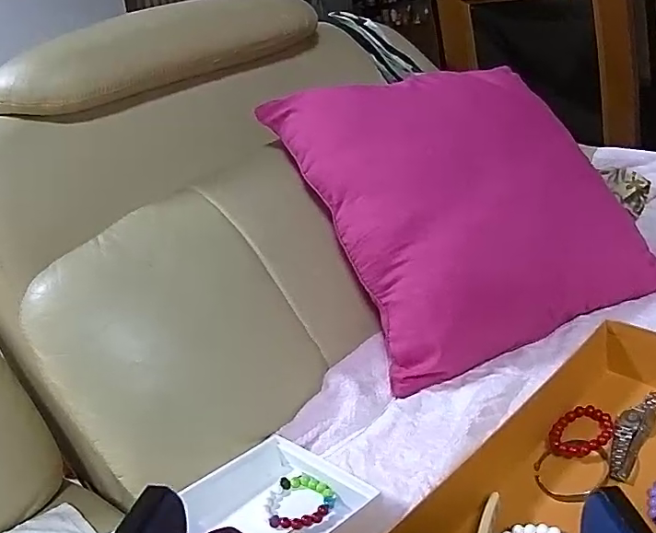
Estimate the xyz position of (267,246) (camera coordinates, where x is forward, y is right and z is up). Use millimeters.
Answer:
(583, -62, 21)

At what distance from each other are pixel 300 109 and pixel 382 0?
15.633 feet

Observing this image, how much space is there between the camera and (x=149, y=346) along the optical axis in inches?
20.29

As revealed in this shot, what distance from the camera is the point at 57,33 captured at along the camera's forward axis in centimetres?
334.2

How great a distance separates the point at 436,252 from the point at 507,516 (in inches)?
10.01

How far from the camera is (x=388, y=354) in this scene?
0.581 meters

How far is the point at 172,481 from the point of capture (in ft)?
1.614

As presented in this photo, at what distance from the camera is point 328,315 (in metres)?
0.583

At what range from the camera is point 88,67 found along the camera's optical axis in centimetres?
58.9

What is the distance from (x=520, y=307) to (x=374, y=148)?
0.218 m

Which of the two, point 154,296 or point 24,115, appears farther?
point 24,115

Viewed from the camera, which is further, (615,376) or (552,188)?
(552,188)

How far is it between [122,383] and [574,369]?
40.7 cm

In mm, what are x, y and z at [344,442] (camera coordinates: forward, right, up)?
(499, 14, -160)

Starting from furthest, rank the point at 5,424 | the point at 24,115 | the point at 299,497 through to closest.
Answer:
the point at 24,115 > the point at 5,424 > the point at 299,497

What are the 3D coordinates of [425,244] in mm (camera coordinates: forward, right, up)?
(533, 92, 22)

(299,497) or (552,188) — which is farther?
(552,188)

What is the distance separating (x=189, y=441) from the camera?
0.503 m

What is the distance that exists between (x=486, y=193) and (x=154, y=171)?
1.199 ft

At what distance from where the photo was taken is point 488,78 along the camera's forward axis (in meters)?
0.683

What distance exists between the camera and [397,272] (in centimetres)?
53.9

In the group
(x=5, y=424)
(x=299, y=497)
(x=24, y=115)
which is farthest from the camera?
(x=24, y=115)

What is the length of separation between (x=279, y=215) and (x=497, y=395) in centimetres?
29.1
